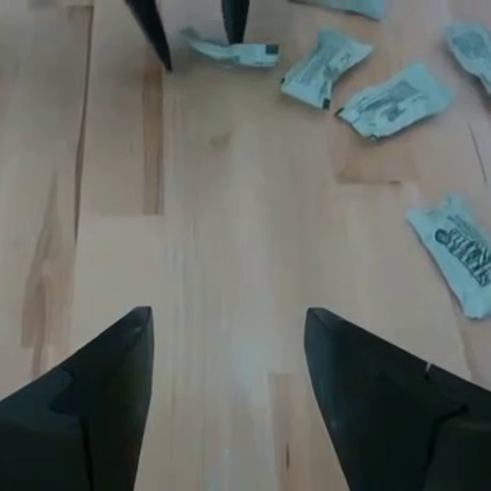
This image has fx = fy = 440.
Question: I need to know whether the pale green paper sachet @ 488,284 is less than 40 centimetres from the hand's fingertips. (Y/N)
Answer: Y.

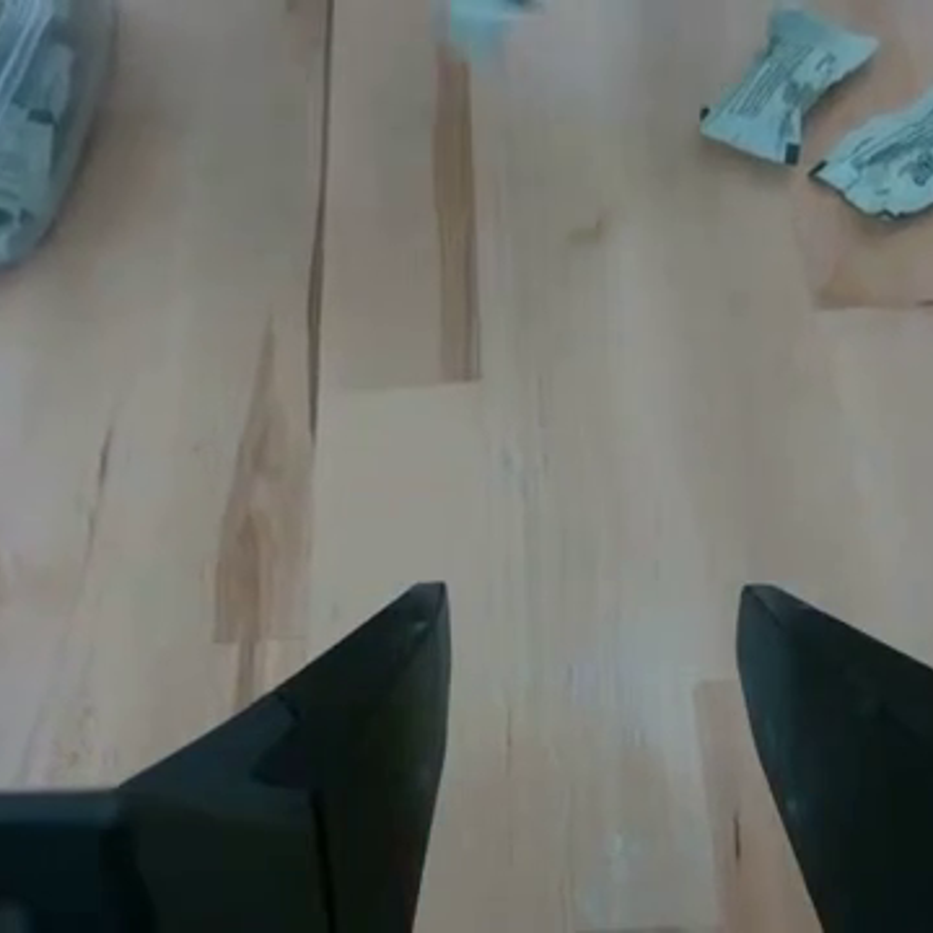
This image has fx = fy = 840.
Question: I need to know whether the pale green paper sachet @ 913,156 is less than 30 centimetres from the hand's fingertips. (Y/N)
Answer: Y.

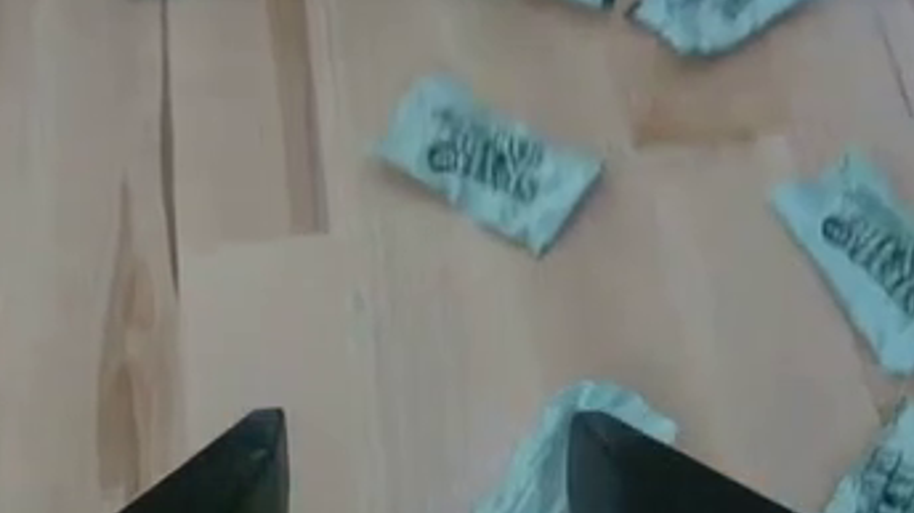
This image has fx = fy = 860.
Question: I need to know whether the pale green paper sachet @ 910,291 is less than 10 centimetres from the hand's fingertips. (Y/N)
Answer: N.

